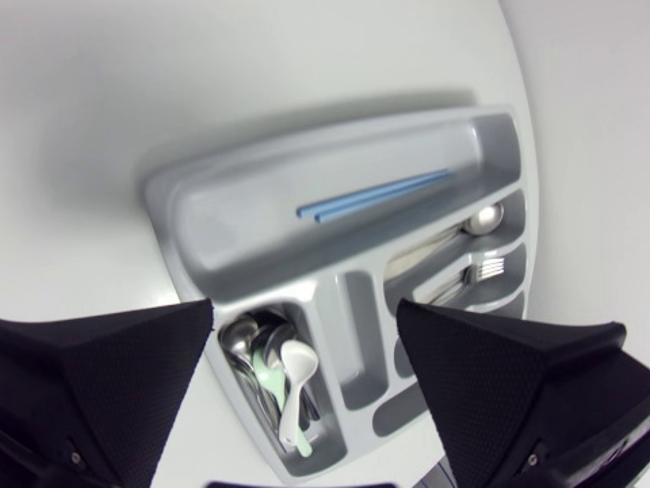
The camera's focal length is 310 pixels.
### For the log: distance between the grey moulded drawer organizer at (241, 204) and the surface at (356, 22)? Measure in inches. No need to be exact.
It's about 8 inches.

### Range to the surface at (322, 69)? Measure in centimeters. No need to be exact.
The surface at (322, 69) sits about 21 centimeters away.

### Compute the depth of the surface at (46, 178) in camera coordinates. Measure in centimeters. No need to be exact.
Somewhere near 13 centimeters.

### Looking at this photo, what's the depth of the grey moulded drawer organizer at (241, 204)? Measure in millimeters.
Somewhere near 198 millimeters.

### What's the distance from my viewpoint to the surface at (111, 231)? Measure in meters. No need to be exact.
That's 0.16 meters.

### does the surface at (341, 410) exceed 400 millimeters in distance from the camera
No

